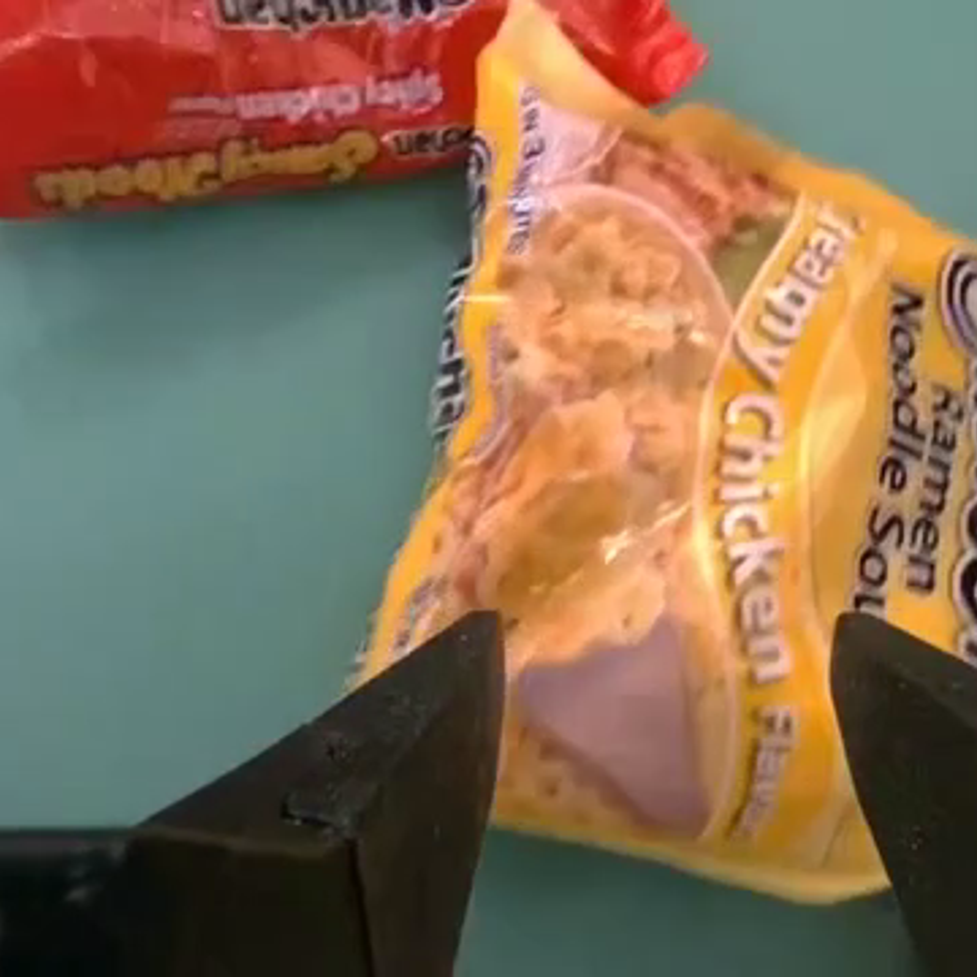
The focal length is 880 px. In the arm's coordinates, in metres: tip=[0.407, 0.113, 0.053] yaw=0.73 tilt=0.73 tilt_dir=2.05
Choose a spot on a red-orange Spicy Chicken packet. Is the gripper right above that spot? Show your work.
Red-orange Spicy Chicken packet: at (55, 107)
Where the gripper would land: (635, 673)
Offset right in the image ≈ -0.094 m
Offset up in the image ≈ 0.088 m
Image right, in the arm's axes = (cos(yaw), sin(yaw)) = (cos(0.73), sin(0.73)) = (0.745, 0.667)
Image up, in the arm's axes = (-sin(yaw), cos(yaw)) = (-0.667, 0.745)
Move = offset right × image right + offset up × image up = -0.094 × (0.745, 0.667) + 0.088 × (-0.667, 0.745) = (-0.129, 0.003) m
Target = tip + move = (0.407, 0.113) + (-0.129, 0.003) = (0.278, 0.116) m
Length of the move = √((-0.129)² + 0.003²) = 0.129 m
Lined up (within 0.02 m)? 0.129 ≥ 0.02, so no
